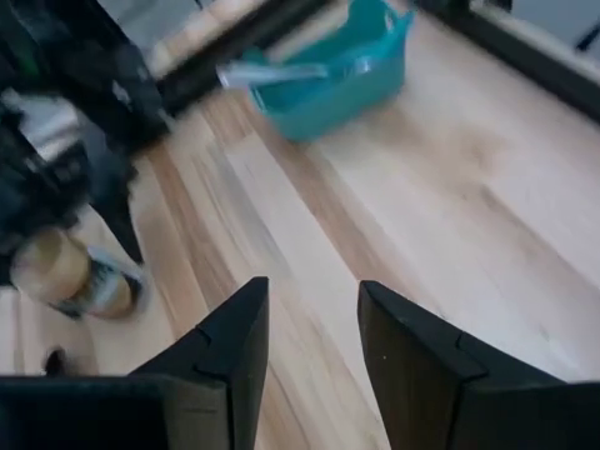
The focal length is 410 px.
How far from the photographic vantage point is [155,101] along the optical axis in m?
0.51

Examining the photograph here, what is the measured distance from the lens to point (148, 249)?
0.44 meters

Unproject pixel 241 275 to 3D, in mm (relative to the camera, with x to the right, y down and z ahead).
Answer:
(-56, 48, 386)

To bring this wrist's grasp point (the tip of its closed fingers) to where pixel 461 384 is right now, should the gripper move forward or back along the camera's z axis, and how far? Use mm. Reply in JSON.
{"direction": "back", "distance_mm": 51}

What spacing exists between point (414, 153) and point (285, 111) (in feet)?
0.41

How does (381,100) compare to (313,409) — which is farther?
(381,100)

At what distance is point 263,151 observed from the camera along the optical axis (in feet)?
1.46

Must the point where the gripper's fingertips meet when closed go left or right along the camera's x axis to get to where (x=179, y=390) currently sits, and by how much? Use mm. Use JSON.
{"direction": "left", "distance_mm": 16}

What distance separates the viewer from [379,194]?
1.227 ft

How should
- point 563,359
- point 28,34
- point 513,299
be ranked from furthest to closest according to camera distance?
point 28,34
point 513,299
point 563,359

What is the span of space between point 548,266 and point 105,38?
0.97 meters

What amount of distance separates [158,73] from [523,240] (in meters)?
0.51

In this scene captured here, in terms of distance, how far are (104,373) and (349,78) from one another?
1.213ft

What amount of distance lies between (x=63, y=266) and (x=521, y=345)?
37.1 cm

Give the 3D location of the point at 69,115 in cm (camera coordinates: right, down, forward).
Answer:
(-35.9, -17.0, 61.0)

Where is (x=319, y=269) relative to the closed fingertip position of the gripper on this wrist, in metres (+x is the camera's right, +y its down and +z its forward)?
(0.012, 0.020, 0.252)

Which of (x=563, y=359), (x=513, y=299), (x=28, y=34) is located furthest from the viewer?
(x=28, y=34)

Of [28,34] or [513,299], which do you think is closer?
[513,299]

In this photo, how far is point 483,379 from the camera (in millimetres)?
58

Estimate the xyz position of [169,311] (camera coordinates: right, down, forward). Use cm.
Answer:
(-13.0, 8.6, 39.6)

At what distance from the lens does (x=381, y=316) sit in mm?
85

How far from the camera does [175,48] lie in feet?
1.96

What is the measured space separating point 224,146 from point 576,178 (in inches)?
13.39

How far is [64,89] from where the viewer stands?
0.42 metres

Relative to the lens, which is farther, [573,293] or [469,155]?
[469,155]

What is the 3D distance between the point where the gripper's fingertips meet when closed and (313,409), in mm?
236

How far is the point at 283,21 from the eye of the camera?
512mm
